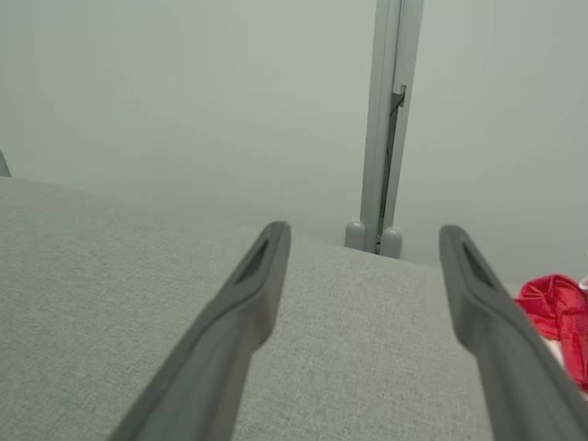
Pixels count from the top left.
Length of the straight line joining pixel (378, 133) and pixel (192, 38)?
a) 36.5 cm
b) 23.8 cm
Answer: a) 36.5 cm
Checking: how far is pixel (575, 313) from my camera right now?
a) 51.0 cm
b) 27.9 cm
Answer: b) 27.9 cm
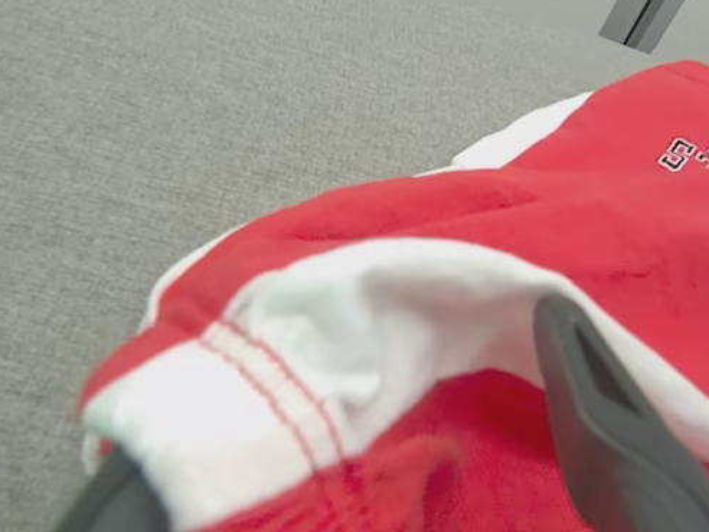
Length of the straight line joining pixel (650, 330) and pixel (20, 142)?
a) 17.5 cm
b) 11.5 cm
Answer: a) 17.5 cm
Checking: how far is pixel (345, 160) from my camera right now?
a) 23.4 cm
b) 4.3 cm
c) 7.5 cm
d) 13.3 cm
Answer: a) 23.4 cm
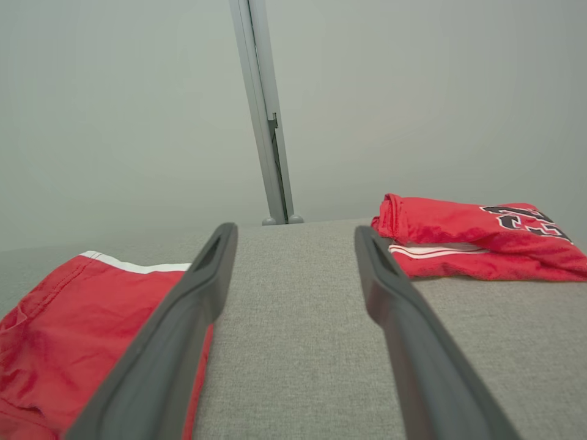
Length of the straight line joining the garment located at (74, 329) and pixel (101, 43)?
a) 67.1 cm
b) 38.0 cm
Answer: a) 67.1 cm
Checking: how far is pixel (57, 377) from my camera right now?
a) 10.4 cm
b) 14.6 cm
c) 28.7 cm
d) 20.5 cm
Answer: d) 20.5 cm
